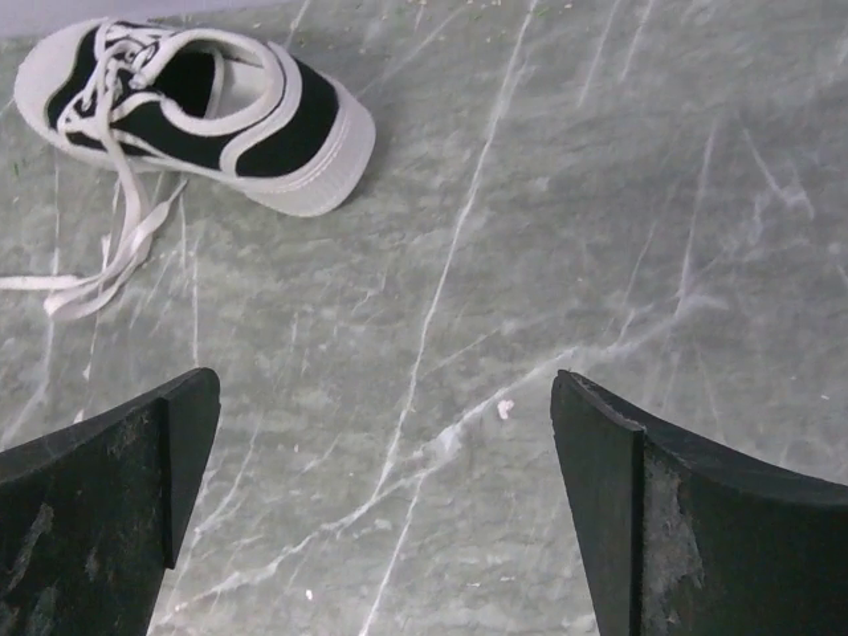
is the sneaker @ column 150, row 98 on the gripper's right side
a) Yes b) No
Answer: b)
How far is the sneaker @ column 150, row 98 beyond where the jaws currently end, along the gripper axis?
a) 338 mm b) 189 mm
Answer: b)
